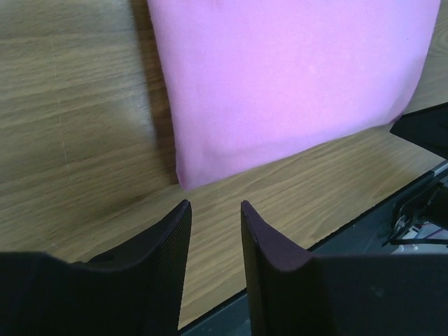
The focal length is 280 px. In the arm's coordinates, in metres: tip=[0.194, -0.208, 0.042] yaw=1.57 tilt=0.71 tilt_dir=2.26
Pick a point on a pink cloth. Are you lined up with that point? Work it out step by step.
Pink cloth: at (271, 80)
Going straight down, the gripper lands at: (197, 192)
Error right in the image ≈ 0.046 m
Error up in the image ≈ 0.061 m
Image right, in the arm's axes = (cos(yaw), sin(yaw)) = (cos(1.57), sin(1.57)) = (0.001, 1.000)
Image up, in the arm's axes = (-sin(yaw), cos(yaw)) = (-1.000, 0.001)
Move = error right * image right + error up * image up = 0.046 * (0.001, 1.000) + 0.061 * (-1.000, 0.001) = (-0.061, 0.046) m
Target = tip + move = (0.194, -0.208) + (-0.061, 0.046) = (0.133, -0.162) m
Length of the move = sqrt((-0.061)^2 + 0.046^2) = 0.076 m
Lined up (within 0.02 m)? 0.076 >= 0.02, so no
